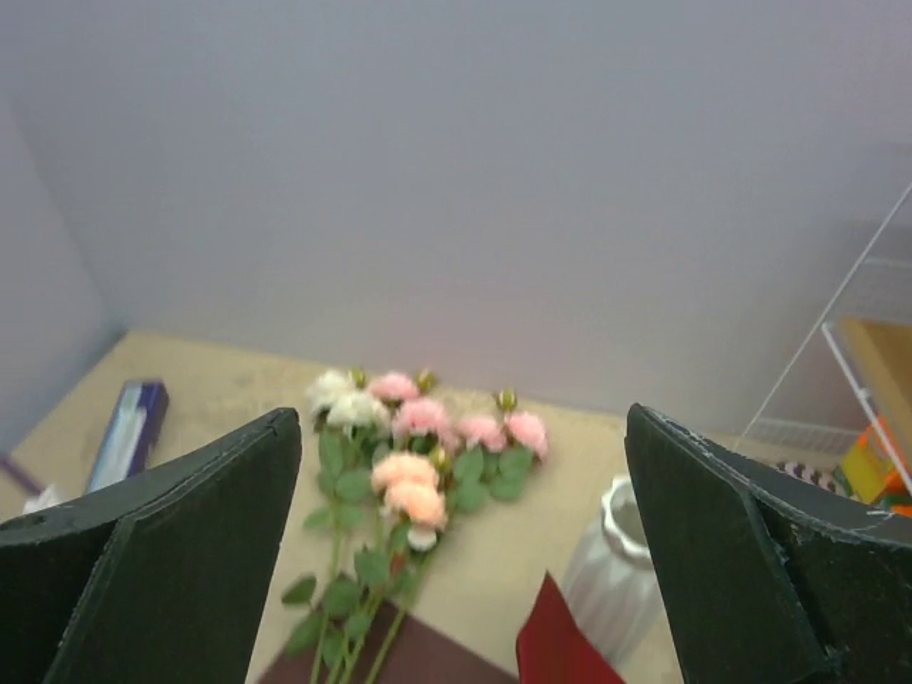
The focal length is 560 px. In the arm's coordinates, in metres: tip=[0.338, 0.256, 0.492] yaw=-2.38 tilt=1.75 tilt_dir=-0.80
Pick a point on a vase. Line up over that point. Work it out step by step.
Vase: at (609, 587)
Where the gripper would land: below the image
Gap right in the image ≈ 0.110 m
Gap up in the image ≈ 0.101 m
Image right, in the arm's axes = (cos(yaw), sin(yaw)) = (cos(-2.38), sin(-2.38)) = (-0.724, -0.690)
Image up, in the arm's axes = (-sin(yaw), cos(yaw)) = (0.690, -0.724)
Move = gap right * image right + gap up * image up = 0.110 * (-0.724, -0.690) + 0.101 * (0.690, -0.724) = (-0.010, -0.149) m
New position = tip + move = (0.338, 0.256) + (-0.010, -0.149) = (0.328, 0.107) m
Length of the move = sqrt((-0.010)^2 + (-0.149)^2) = 0.149 m
Lined up already (within 0.02 m)? 0.149 >= 0.02, so no
